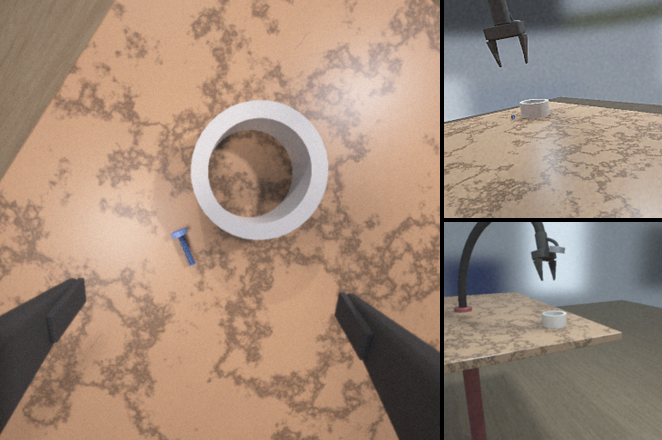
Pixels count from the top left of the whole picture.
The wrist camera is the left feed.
Let me know the depth of the spot at pixel (80,262).
(A) 27.7 cm (B) 98.1 cm (C) 52.2 cm (D) 14.7 cm
A

Measure the straight-line distance from the bolt at (184,244) to the spot at pixel (80,262).
(A) 9.5 cm (B) 6.7 cm
A

What's the depth of the bolt at (184,244) in this frame?
(A) 6.0 cm (B) 12.8 cm (C) 27.2 cm
C

Camera distance of the spot at pixel (121,205)?
(A) 54.2 cm (B) 27.4 cm (C) 13.9 cm (D) 7.0 cm
B

